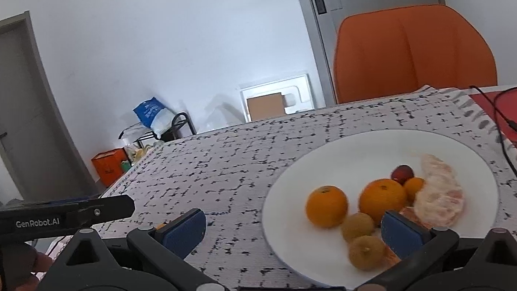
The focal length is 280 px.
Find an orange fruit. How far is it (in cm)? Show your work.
Location: (325, 209)
Opposite edges: (326, 185), (326, 228)
Size in the image = 228 - 185 = 43 px
Real size: about 3.7 cm
Depth = focal length * real size / size in the image = 280 * 3.7 / 43 = 24.1 cm
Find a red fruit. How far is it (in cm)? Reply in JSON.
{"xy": [401, 174], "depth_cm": 24.2}
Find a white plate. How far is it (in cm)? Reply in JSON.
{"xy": [348, 162], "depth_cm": 29.5}
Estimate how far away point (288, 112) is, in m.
1.785
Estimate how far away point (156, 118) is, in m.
1.781
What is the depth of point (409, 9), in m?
0.681
